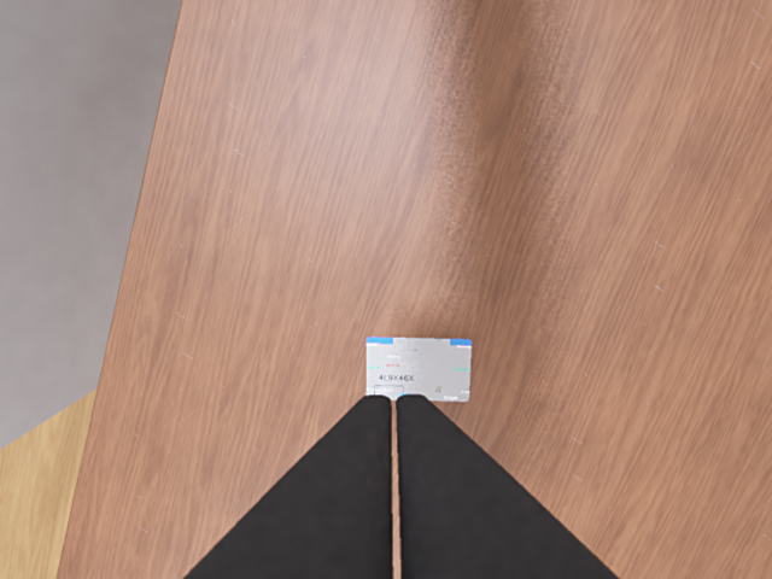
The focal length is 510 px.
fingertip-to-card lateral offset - right 23 mm
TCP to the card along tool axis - 282 mm
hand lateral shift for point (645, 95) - right 189 mm
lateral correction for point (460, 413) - right
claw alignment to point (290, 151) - left 78 mm / up 90 mm
